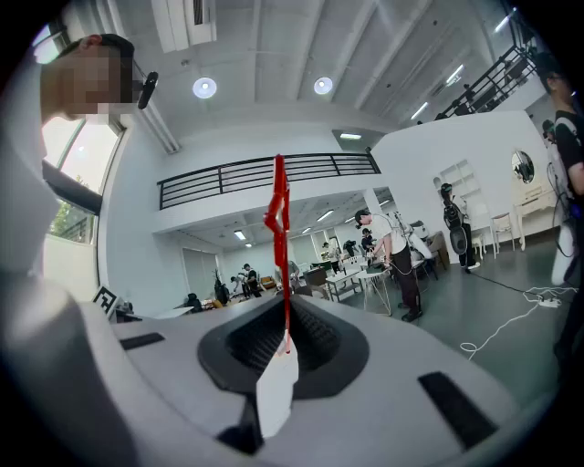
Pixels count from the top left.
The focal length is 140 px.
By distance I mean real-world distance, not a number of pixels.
Euclidean pixel <353, 168>–pixel <181, 260>	18.7 ft
range to pixel <203, 252>	16.0 ft
3D dist pixel <229, 174> to pixel <233, 112>	6.7 ft
depth of pixel <233, 112>	10.0 ft
pixel <353, 168> depth	12.5 ft
pixel <308, 173> depth	11.2 ft
camera-to-pixel <229, 174> distance	9.8 ft
pixel <308, 173> to pixel <203, 252> dist	15.8 ft
